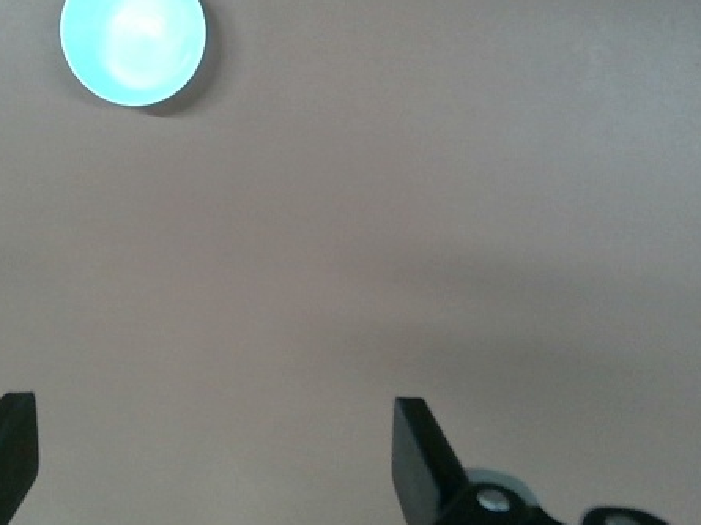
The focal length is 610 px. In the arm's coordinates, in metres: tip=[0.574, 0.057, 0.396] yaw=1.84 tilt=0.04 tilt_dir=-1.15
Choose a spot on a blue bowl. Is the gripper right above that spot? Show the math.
Blue bowl: at (133, 16)
Going straight down, the gripper lands at: (264, 200)
Offset right in the image ≈ -0.113 m
Offset up in the image ≈ 0.164 m
Image right, in the arm's axes = (cos(yaw), sin(yaw)) = (cos(1.84), sin(1.84)) = (-0.266, 0.964)
Image up, in the arm's axes = (-sin(yaw), cos(yaw)) = (-0.964, -0.266)
Move = offset right * image right + offset up * image up = -0.113 * (-0.266, 0.964) + 0.164 * (-0.964, -0.266) = (-0.128, -0.153) m
Target = tip + move = (0.574, 0.057) + (-0.128, -0.153) = (0.446, -0.096) m
Length of the move = sqrt((-0.128)^2 + (-0.153)^2) = 0.199 m
Lined up (within 0.02 m)? 0.199 >= 0.02, so no
